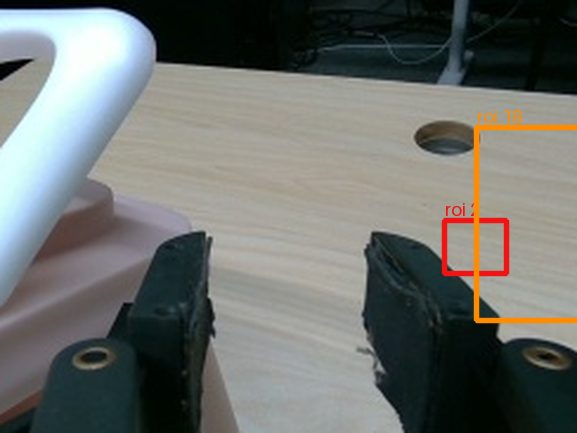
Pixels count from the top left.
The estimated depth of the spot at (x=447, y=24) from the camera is 6.5 ft.
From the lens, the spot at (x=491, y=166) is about 1.3 ft away.
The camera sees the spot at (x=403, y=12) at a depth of 6.9 ft.
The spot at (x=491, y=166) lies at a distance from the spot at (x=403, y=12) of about 6.2 ft.
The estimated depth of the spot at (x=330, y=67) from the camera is 6.1 ft.
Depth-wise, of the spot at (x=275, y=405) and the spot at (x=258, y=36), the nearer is the spot at (x=275, y=405).
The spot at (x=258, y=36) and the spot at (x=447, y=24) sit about 2.3 ft from each other.
